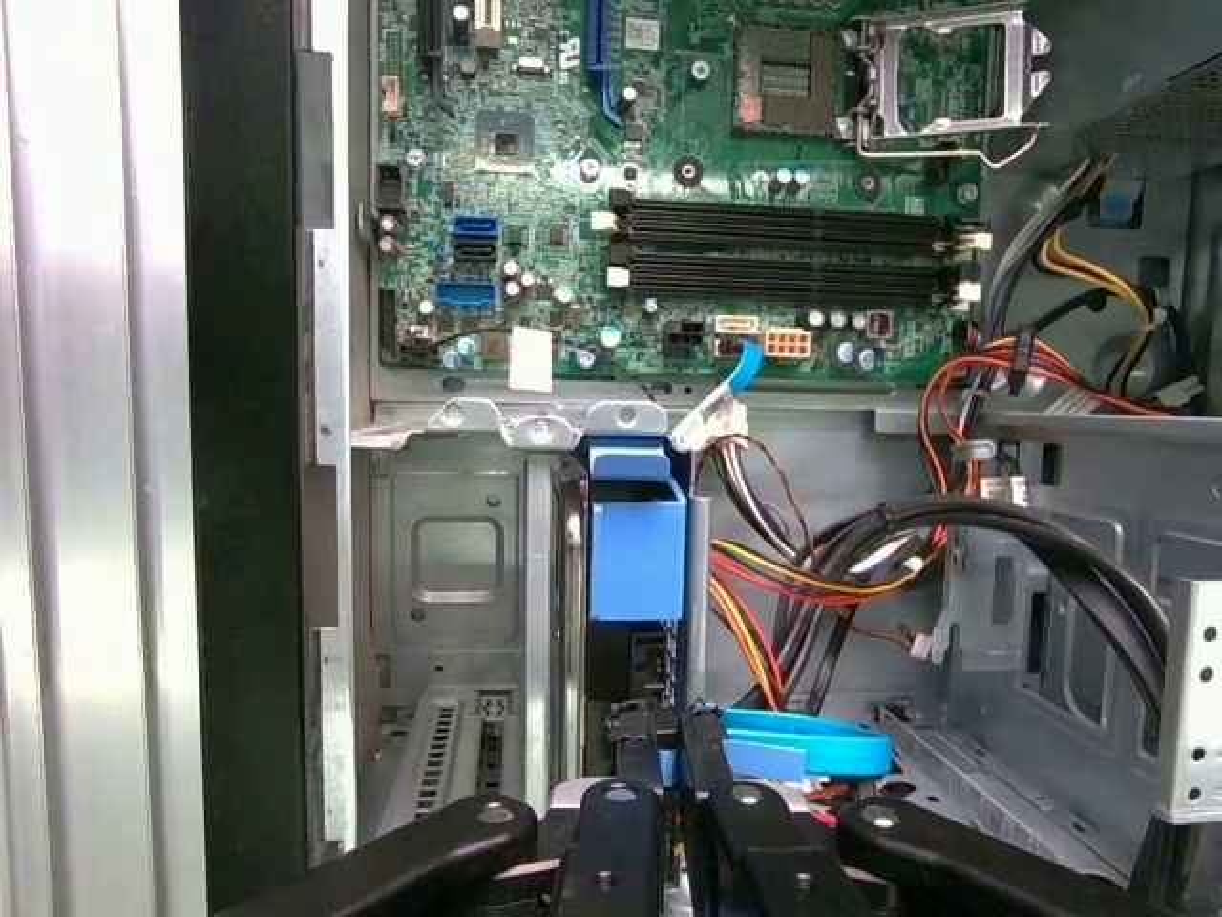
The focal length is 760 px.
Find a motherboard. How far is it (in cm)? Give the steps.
Position in the image: (631, 180)
Edge pixels: (375, 192), (978, 192)
Size in the image = 978 - 375 = 603 px
Real size ≈ 24.2 cm
Distance = focal length × real size / size in the image = 760 × 24.2 / 603 = 30.5 cm
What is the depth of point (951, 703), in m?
0.33
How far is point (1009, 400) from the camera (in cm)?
29.5
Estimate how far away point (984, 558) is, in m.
0.28
